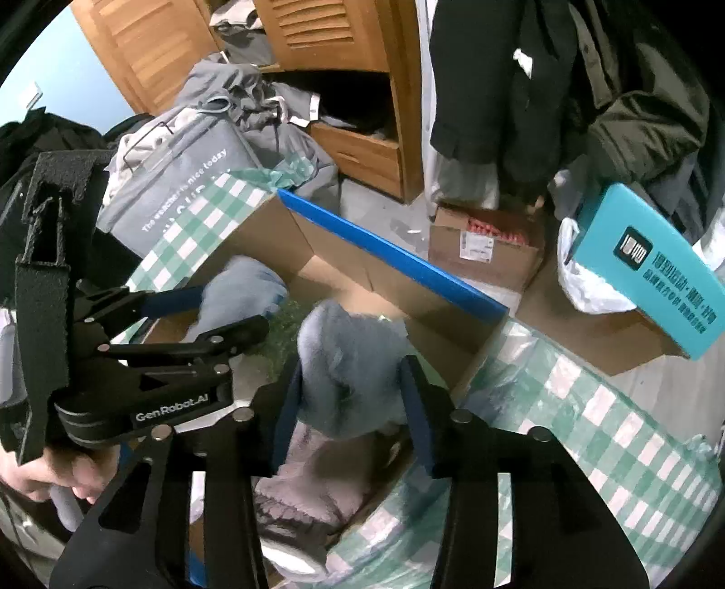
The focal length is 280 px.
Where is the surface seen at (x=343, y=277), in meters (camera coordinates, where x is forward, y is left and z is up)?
(0.315, 0.008, 0.018)

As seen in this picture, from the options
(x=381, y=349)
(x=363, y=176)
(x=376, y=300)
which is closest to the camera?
(x=381, y=349)

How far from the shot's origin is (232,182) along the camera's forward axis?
448 millimetres

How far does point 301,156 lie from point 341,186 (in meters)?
0.33

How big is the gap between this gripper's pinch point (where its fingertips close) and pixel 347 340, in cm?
2.0

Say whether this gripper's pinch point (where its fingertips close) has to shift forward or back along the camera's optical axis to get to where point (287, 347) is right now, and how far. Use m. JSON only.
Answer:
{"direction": "forward", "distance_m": 0.071}

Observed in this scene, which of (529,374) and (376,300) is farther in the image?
(376,300)

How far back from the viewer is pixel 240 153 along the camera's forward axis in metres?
0.50

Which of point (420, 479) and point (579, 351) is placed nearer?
point (420, 479)

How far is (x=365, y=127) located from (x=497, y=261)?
2.072ft

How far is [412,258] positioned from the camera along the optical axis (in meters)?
0.18

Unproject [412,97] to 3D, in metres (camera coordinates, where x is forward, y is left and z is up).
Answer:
(0.514, -0.139, 0.446)

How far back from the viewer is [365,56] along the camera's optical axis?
42.7 cm

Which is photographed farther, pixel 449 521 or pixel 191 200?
pixel 191 200

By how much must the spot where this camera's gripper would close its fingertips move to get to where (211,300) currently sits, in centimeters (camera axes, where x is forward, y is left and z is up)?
(3.7, 9.2, 3.2)

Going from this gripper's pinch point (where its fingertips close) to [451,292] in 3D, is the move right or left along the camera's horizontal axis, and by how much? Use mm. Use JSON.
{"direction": "right", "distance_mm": 64}

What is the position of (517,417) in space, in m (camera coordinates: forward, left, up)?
(0.198, -0.147, -0.109)

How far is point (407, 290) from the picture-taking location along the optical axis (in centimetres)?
22.3

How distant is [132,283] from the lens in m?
0.40

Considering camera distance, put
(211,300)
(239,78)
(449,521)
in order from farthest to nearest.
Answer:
(239,78) > (211,300) > (449,521)

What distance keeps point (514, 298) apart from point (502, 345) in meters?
0.47

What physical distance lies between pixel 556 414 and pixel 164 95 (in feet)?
4.22

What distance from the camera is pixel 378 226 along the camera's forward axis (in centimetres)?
80.9

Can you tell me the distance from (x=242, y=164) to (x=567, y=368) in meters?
0.63

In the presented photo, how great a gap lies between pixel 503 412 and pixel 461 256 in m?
0.46

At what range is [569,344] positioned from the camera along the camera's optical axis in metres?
0.48

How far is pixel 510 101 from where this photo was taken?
288 mm
